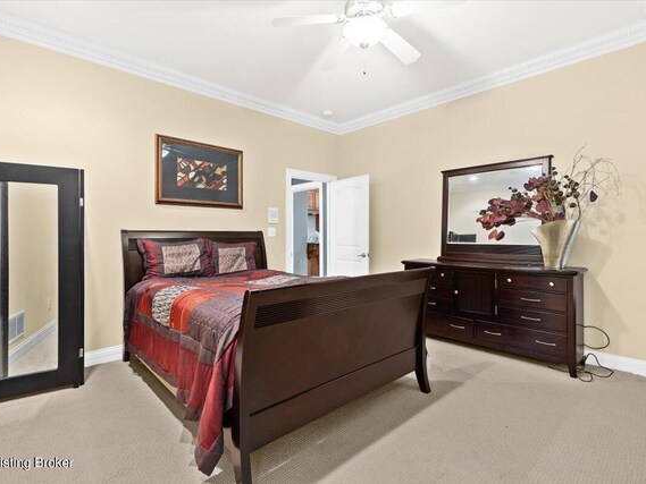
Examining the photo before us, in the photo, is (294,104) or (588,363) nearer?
(588,363)

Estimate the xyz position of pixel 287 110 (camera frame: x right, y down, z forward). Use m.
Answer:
(-0.47, -1.72, 4.64)

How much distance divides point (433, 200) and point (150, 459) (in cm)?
375

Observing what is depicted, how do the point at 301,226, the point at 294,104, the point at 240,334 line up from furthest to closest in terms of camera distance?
the point at 301,226 → the point at 294,104 → the point at 240,334

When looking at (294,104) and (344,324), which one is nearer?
(344,324)

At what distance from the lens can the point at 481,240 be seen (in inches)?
151

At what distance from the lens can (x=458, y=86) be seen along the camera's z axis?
401cm

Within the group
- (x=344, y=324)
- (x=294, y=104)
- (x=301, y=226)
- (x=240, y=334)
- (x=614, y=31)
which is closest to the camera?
(x=240, y=334)

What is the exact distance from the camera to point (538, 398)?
2557 mm

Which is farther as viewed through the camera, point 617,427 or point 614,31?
point 614,31

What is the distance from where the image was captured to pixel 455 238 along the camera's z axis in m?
4.04

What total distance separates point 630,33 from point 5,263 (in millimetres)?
5109

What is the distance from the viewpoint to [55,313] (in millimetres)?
2557

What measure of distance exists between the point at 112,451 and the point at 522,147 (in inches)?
163

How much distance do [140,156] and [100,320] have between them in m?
1.58

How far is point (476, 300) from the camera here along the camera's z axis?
3492 millimetres

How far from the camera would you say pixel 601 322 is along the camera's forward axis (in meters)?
3.22

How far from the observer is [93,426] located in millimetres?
2092

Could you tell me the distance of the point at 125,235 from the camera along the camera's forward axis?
3.29 meters

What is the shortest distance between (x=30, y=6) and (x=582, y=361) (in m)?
5.23

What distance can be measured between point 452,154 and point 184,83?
10.1ft

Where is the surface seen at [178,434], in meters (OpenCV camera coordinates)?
(-0.84, 1.12, 2.04)

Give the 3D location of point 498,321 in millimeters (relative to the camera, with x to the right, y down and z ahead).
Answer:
(1621, 734, 3353)
